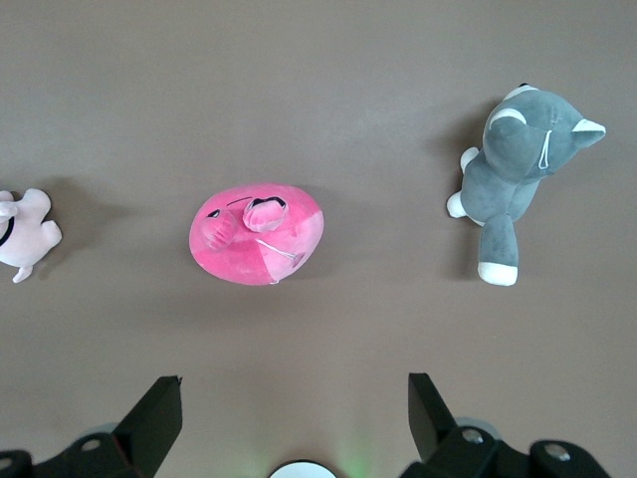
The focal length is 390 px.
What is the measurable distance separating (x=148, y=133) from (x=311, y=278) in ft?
1.134

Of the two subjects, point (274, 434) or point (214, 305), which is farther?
point (274, 434)

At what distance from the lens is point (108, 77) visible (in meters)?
0.587

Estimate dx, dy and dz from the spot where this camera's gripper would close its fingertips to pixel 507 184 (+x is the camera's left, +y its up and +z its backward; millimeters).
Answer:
(-264, 136, -358)

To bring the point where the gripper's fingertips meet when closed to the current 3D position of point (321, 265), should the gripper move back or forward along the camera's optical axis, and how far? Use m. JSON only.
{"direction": "forward", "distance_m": 0.477}

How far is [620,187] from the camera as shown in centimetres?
62.0

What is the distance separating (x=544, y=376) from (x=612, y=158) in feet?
1.266

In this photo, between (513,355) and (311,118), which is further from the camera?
(513,355)

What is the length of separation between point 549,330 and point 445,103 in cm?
42.7

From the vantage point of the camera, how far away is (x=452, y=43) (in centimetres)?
58.1

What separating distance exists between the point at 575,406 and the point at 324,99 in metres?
0.696

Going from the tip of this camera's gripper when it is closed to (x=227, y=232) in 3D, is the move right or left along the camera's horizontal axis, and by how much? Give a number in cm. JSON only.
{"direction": "left", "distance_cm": 9.6}

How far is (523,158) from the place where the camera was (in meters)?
0.479

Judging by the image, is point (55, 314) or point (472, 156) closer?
point (472, 156)

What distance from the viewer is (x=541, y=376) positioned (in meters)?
0.678

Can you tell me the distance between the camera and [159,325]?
0.657 m

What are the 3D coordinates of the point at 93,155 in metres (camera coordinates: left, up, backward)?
(0.362, 0.135, -0.607)

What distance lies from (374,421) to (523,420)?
0.886 feet

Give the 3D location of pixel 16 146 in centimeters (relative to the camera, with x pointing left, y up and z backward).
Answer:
(48.1, 14.8, -60.3)

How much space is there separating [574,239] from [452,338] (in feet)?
0.855

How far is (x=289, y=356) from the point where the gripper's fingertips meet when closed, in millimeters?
525

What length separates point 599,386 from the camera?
2.237ft

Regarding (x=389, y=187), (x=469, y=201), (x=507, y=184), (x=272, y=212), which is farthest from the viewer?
(x=389, y=187)

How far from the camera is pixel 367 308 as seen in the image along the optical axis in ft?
2.146

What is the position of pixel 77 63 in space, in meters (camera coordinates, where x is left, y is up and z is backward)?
(0.372, 0.271, -0.583)

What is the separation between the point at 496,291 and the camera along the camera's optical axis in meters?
0.650

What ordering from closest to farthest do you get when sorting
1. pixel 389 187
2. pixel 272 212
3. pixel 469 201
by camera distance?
pixel 272 212 < pixel 469 201 < pixel 389 187
